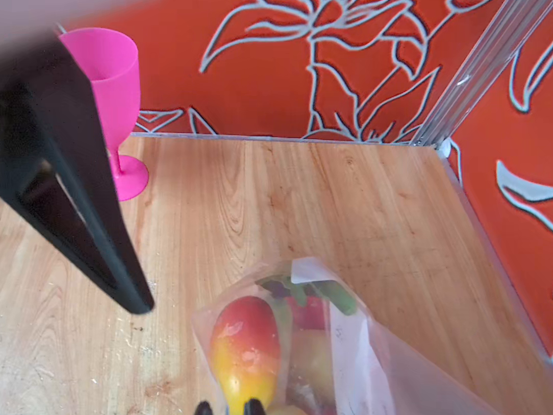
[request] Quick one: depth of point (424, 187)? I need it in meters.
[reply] 0.550 m
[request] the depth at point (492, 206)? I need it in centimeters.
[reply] 54.2 cm
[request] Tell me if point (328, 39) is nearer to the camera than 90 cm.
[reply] yes
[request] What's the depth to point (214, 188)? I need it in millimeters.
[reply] 464 mm
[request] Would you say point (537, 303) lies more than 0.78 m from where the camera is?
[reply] no
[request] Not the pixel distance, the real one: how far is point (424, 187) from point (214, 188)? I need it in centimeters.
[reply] 31.5 cm
